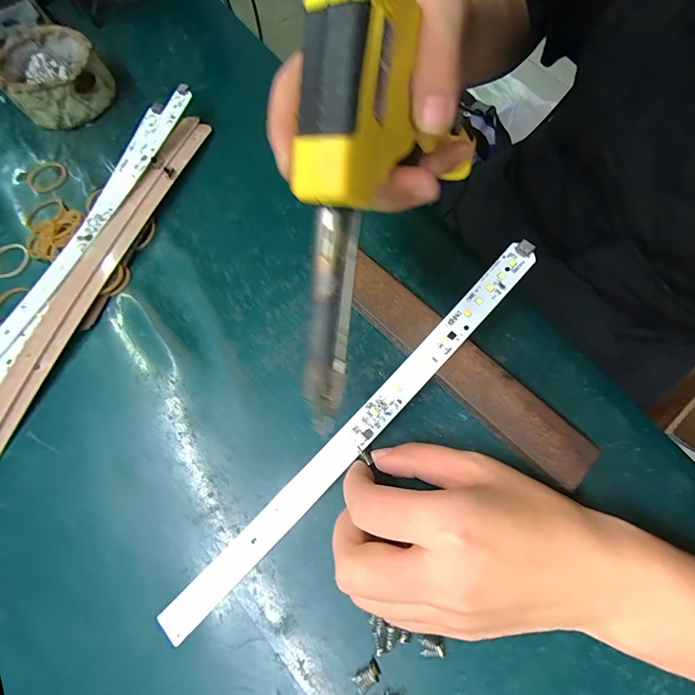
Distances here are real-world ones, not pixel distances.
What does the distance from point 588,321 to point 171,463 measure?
36.0cm

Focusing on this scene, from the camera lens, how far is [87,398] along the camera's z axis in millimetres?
259

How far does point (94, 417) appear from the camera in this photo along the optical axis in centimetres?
25.3

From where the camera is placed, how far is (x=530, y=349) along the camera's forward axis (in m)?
0.233

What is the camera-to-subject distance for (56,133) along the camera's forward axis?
358mm

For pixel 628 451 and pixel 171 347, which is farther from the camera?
pixel 171 347

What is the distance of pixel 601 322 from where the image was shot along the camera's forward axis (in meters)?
0.341

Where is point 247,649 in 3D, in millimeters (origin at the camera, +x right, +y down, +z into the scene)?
(-50, 152, 200)

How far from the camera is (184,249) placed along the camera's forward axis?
0.950ft

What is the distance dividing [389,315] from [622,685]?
0.213m

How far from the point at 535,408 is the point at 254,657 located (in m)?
0.193

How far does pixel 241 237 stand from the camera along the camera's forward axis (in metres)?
0.287

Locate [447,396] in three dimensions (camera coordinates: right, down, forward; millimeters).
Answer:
(62, 30, 229)

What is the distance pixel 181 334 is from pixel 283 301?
0.235 feet

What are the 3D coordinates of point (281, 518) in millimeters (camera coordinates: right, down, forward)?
(-36, 94, 215)

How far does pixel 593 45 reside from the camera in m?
0.219

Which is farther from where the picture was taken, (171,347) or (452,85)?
(171,347)

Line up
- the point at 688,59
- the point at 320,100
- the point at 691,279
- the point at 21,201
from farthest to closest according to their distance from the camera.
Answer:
the point at 21,201
the point at 691,279
the point at 688,59
the point at 320,100

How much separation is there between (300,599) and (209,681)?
0.181ft

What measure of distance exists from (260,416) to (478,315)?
5.68 inches

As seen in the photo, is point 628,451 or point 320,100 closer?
point 320,100

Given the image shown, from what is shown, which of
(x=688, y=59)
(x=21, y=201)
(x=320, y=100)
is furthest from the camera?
(x=21, y=201)

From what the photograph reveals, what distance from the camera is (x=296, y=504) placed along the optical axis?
8.49 inches
